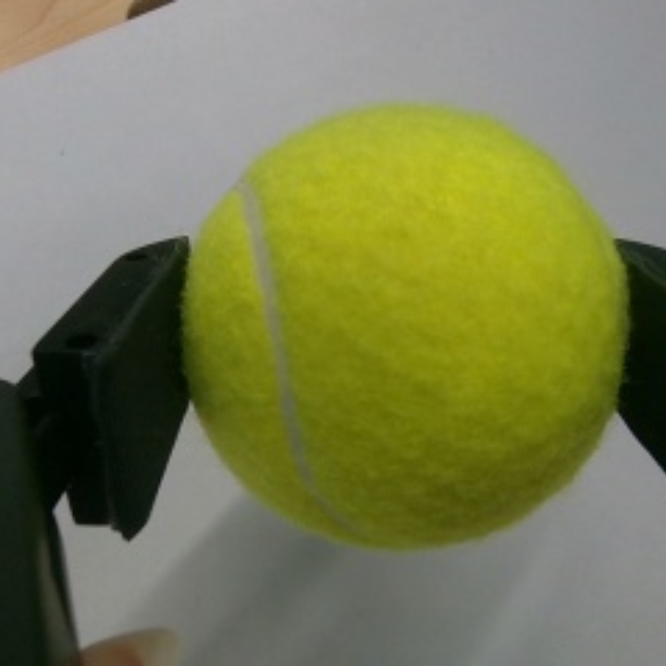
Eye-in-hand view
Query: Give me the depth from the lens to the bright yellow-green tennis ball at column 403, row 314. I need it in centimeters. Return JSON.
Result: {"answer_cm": 6.0}
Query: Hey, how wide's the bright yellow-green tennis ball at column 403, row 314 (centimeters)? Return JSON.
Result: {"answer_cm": 5.5}
